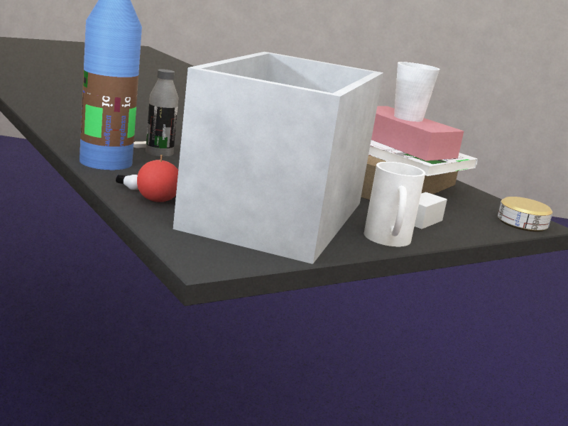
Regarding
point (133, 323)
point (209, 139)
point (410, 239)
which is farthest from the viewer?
point (133, 323)

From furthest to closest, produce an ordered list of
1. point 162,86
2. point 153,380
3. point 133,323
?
point 133,323
point 153,380
point 162,86

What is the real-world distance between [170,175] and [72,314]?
1.575 meters

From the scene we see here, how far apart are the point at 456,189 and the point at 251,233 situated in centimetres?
57.1

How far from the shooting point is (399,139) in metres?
1.267

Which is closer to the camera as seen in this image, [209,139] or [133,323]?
[209,139]

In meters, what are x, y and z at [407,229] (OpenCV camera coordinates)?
(0.178, 0.024, 1.038)

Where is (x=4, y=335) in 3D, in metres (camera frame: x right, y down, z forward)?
(-0.885, 0.388, 2.283)

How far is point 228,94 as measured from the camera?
35.68 inches

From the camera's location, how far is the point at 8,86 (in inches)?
67.11

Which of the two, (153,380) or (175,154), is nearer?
(175,154)

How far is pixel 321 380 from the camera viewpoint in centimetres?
228.7

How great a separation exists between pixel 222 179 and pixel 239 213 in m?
0.050

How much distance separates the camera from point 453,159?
1.264 m

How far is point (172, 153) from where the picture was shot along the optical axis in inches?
52.60

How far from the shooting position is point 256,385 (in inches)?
87.14

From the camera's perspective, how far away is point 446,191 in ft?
4.457

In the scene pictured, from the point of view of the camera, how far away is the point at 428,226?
45.05 inches

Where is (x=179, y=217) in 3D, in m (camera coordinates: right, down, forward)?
(-0.142, 0.006, 0.976)

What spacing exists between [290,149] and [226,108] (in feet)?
0.317

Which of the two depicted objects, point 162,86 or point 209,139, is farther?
point 162,86

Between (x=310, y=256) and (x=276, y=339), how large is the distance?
5.285 ft

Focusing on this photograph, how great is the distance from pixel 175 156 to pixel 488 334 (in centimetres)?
183.4
